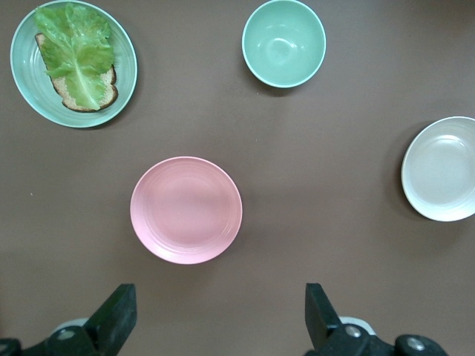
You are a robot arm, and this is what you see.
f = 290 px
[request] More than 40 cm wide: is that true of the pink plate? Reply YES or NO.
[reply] NO.
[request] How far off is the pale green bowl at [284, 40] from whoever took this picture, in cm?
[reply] 48.3 cm.
